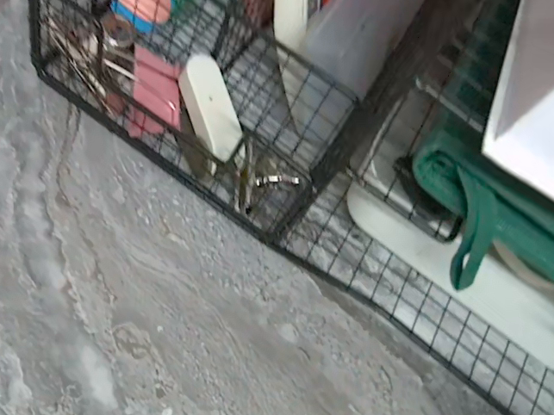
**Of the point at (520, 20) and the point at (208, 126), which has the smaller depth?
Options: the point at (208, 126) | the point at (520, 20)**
the point at (520, 20)

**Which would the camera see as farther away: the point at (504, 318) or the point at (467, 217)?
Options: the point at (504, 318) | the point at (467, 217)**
the point at (504, 318)

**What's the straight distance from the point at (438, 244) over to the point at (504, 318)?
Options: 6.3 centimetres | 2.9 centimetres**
6.3 centimetres

